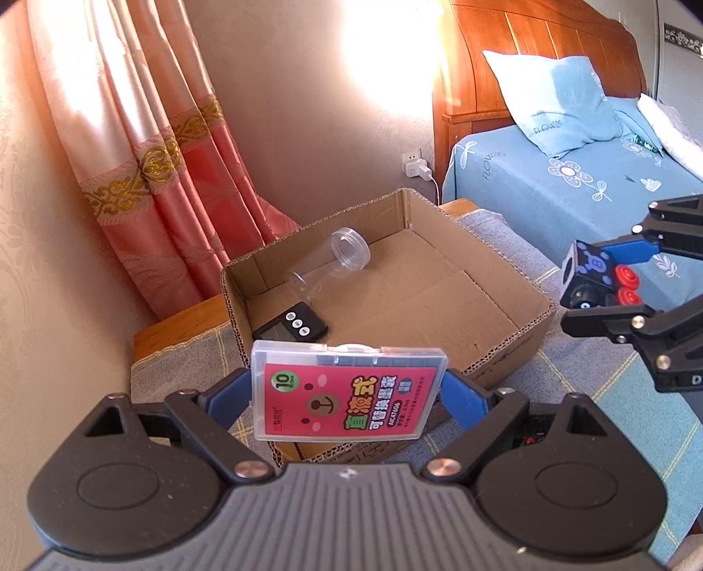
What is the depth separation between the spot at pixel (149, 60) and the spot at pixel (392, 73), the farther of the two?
~562 millimetres
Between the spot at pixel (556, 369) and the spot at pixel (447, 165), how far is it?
~923 millimetres
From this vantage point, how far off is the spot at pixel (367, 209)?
~394 millimetres
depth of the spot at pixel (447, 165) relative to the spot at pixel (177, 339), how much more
~646 millimetres
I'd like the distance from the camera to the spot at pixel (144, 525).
~37 millimetres
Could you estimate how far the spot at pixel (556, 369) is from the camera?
~275 millimetres
